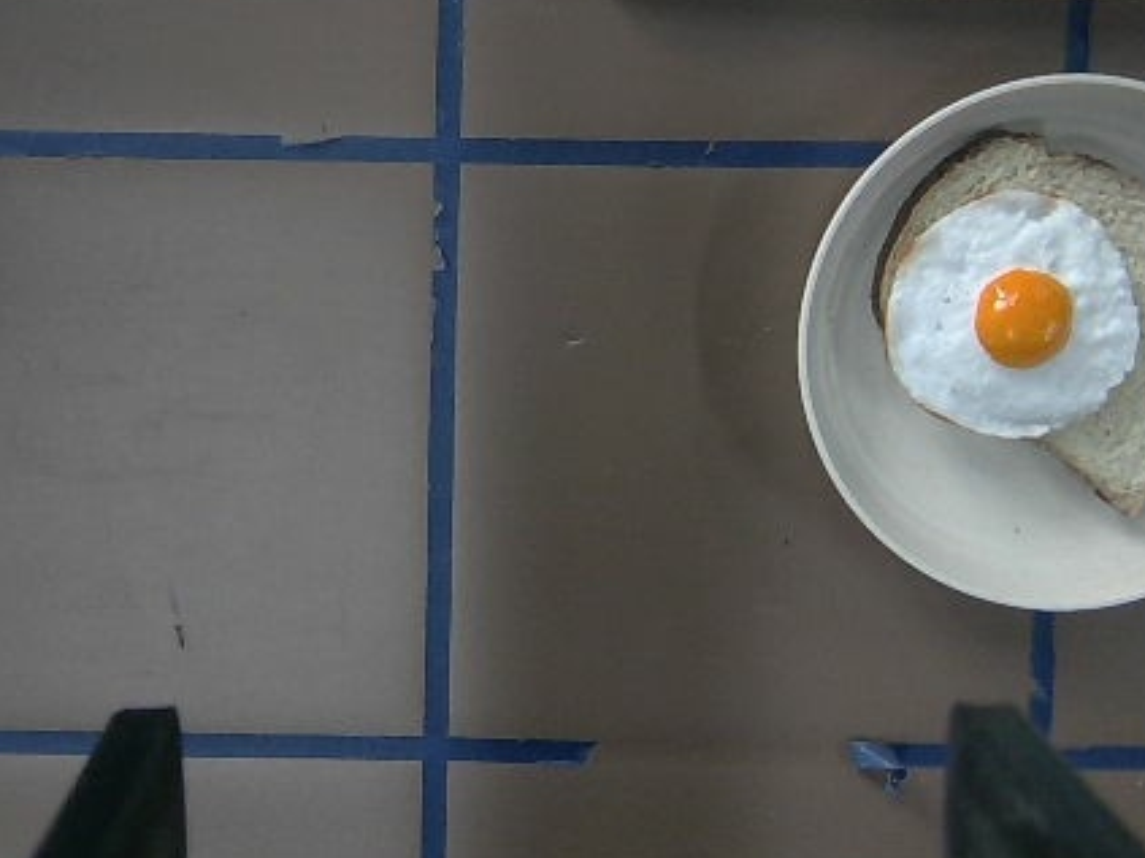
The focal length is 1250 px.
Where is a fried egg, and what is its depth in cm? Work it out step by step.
Pixel: (1011, 323)
Edges: (897, 374), (1124, 260)
Size in the image = √((1124 − 897)² + (374 − 260)²) = 254 px
True size ≈ 9.2 cm
Distance from the camera = focal length × true size ÷ size in the image = 1250 × 9.2 ÷ 254 = 45.3 cm
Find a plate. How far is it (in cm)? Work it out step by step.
Pixel: (986, 515)
Edges: (1057, 77), (1057, 607)
Size in the image = 607 − 77 = 530 px
True size ≈ 19.9 cm
Distance from the camera = focal length × true size ÷ size in the image = 1250 × 19.9 ÷ 530 = 46.9 cm
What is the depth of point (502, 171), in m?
0.486
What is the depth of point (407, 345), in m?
0.491
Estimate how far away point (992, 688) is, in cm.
49.9
